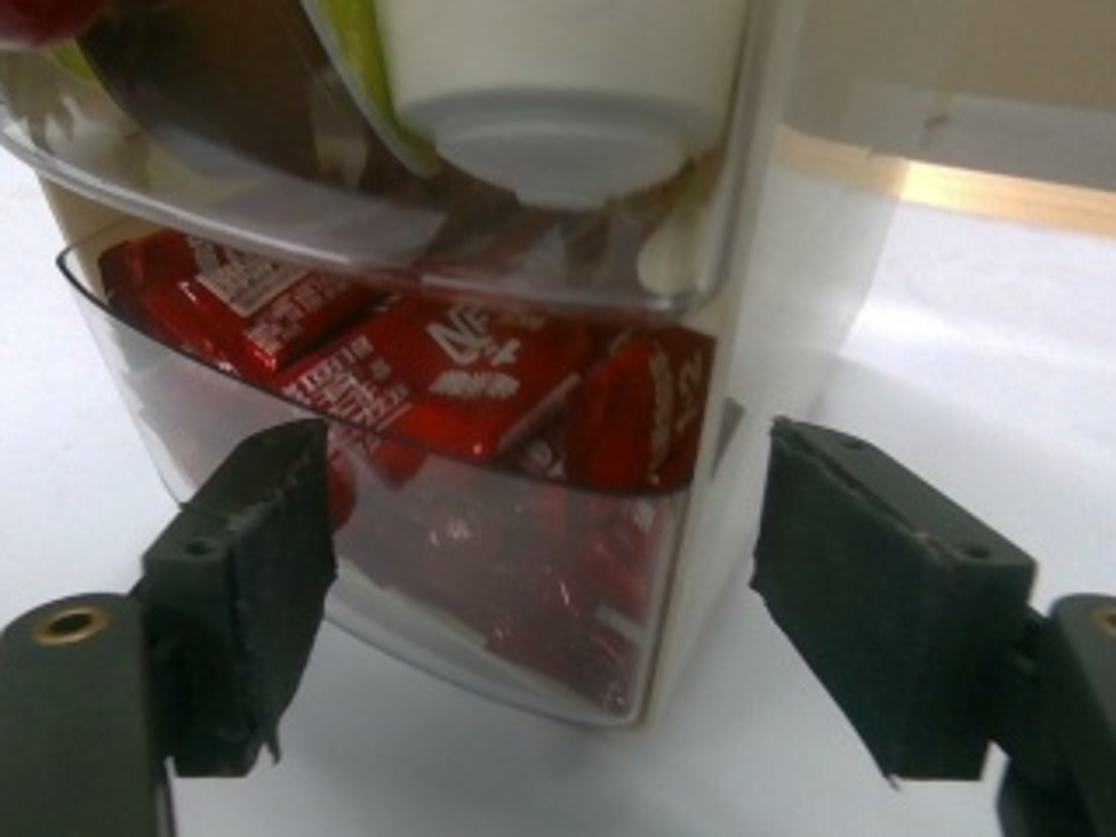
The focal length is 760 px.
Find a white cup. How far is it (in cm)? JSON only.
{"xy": [563, 95], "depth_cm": 6.7}
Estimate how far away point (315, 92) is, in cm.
7.7
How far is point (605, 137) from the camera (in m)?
0.07
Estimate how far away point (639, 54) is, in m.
0.06
